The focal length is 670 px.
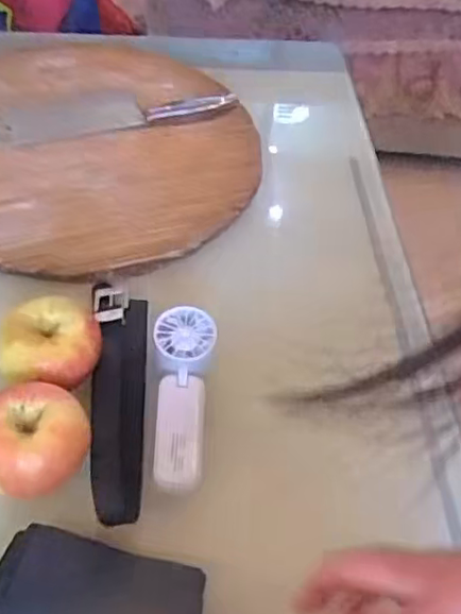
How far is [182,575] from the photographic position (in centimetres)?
47.4

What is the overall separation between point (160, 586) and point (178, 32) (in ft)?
4.005

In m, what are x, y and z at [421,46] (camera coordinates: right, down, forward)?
(0.386, -0.530, 1.396)

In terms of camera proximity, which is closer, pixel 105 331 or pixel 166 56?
pixel 105 331

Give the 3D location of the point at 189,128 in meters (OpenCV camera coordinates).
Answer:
(-0.051, -0.220, 0.829)

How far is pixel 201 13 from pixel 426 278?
2.740 ft

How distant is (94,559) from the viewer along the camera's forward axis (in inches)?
18.46

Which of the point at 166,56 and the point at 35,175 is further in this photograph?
the point at 166,56

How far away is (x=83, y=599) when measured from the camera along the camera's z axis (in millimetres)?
448

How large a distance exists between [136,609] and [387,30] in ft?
4.134

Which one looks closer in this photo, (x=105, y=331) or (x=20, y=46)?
(x=105, y=331)

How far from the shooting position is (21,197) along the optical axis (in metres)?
0.711

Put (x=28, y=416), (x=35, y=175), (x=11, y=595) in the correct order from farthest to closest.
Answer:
(x=35, y=175), (x=28, y=416), (x=11, y=595)

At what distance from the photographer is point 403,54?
4.614 ft

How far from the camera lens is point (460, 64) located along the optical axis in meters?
1.426

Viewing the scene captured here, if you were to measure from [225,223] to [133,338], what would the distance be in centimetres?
18.9

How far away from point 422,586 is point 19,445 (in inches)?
11.49

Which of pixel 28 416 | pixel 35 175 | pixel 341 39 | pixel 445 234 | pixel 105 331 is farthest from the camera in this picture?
pixel 445 234

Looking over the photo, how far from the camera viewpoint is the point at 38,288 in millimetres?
662

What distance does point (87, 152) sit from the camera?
0.770m

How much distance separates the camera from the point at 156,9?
135.2 cm

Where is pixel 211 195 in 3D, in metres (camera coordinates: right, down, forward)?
(-0.021, -0.124, 0.754)

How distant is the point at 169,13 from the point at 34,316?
101.7cm
